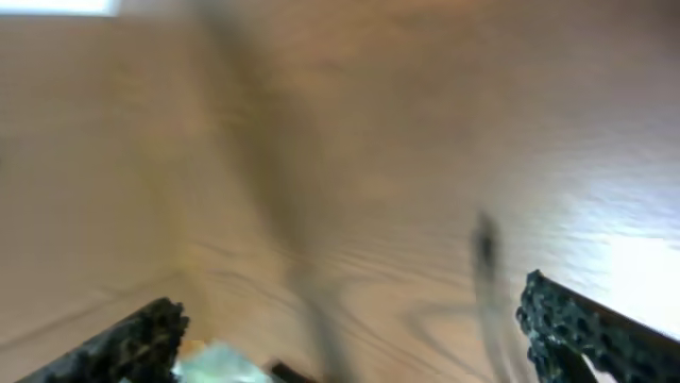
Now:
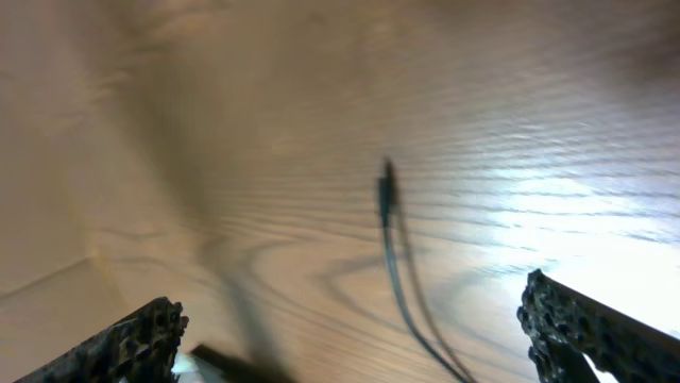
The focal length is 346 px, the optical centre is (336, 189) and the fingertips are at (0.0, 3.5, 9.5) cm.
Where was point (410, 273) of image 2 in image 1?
[505, 326]
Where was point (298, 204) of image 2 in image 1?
[389, 245]
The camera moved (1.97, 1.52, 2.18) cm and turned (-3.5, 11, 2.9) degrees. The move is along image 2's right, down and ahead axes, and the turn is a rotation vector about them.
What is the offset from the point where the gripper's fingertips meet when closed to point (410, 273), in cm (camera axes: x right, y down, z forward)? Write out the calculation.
Match in image 1: (505, 326)
Lens distortion: small
Without the rotation = (505, 326) rotated by (3.5, -11, -2.9) degrees = (432, 287)
Parallax in x = 432 - 410 = 22 px
Pixels from centre = 432 - 336 = 96 px
Depth = (focal length × move right - pixels from centre × move ahead) / parallax = (346 × 1.97 - 96 × 2.18) / 22 = (681.62 - 209.28) / 22 = 472.34 / 22 = 21.5 cm
Right of the camera = (x - centre x) × depth / focal length = (410 - 336) × 21.5 / 346 = 4.6 cm
Down from the camera = (y - centre y) × depth / focal length = (273 - 189) × 21.5 / 346 = 5.2 cm
Offset = (right, down, depth) - fingertips = (4.6, 5.2, 21.5) - (0.0, 3.5, 9.5) = (4.6, 1.7, 12.0) cm
Between the fingers? no
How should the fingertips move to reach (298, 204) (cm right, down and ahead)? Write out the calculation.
Match in image 1: (389, 245)
Lens distortion: small
Without the rotation = (389, 245) rotated by (3.5, -11, -2.9) degrees = (324, 222)
Parallax in x = 324 - 298 = 26 px
Pixels from centre = 324 - 336 = -12 px
Depth = (focal length × move right - pixels from centre × move ahead) / parallax = (346 × 1.97 - (-12) × 2.18) / 26 = (681.62 - (-26.16)) / 26 = 707.78 / 26 = 27.2 cm
Right of the camera = (x - centre x) × depth / focal length = (298 - 336) × 27.2 / 346 = -3.0 cm
Down from the camera = (y - centre y) × depth / focal length = (204 - 189) × 27.2 / 346 = 1.2 cm
Offset = (right, down, depth) - fingertips = (-3.0, 1.2, 27.2) - (0.0, 3.5, 9.5) = (-3.0, -2.3, 17.7) cm
Between the fingers? no
